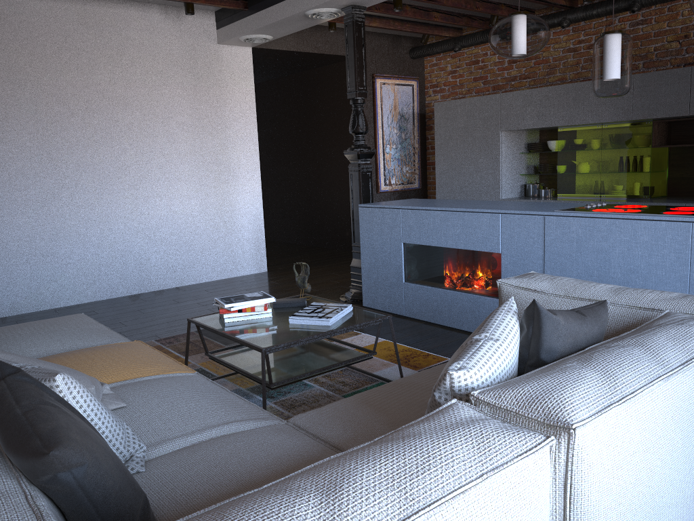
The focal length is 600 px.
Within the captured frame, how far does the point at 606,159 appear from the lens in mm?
5848

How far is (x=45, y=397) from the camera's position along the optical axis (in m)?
1.33

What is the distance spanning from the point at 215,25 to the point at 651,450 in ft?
19.3

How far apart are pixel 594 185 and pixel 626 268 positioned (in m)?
3.13

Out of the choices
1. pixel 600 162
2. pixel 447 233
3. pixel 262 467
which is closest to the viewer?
pixel 262 467

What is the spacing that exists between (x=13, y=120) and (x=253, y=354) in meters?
3.42

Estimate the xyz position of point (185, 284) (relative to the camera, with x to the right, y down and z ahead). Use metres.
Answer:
(-1.66, 0.21, 6.18)

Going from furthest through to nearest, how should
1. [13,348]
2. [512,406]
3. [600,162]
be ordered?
[600,162] → [13,348] → [512,406]

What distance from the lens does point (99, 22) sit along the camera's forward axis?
5.40 meters

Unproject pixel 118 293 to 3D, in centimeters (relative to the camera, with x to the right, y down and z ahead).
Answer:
(-219, 28, 576)

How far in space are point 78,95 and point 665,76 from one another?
199 inches

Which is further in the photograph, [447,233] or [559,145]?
[559,145]

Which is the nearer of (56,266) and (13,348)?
(13,348)

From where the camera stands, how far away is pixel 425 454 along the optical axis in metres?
1.07

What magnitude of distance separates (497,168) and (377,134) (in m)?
1.73

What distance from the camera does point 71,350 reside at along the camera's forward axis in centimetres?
286

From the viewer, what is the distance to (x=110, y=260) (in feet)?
18.6

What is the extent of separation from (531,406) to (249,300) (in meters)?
2.02

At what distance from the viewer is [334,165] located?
26.2 feet

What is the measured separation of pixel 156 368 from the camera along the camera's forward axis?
2448 mm

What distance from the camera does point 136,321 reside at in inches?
188

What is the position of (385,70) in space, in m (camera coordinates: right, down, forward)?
(0.48, -2.44, 7.56)

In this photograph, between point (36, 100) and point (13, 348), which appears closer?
point (13, 348)
